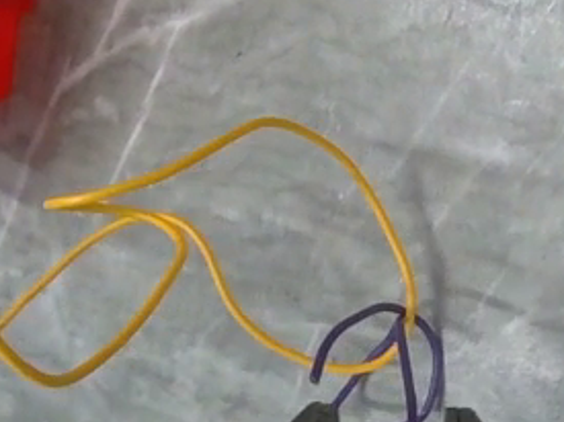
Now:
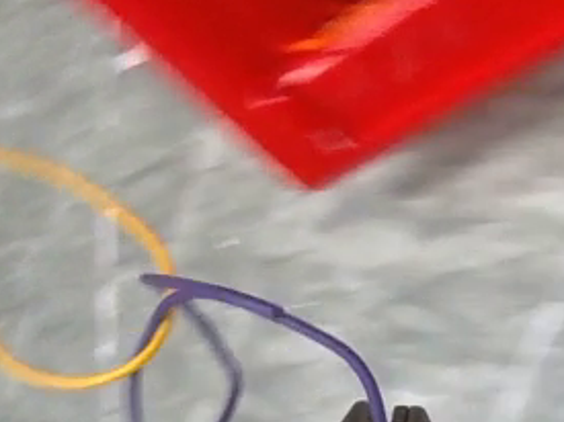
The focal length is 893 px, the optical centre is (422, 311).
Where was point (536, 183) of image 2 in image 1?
out of view
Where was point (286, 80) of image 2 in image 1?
out of view
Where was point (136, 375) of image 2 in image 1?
out of view
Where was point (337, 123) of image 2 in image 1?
out of view
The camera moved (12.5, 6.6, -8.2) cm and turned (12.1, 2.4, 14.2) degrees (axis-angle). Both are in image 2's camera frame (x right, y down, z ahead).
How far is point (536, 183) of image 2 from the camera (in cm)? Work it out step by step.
In image 1: out of view, so can't triangulate
Estimated depth ≈ 20.5 cm
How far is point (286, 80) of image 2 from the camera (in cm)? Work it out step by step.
In image 1: out of view, so can't triangulate
Estimated depth ≈ 17.6 cm
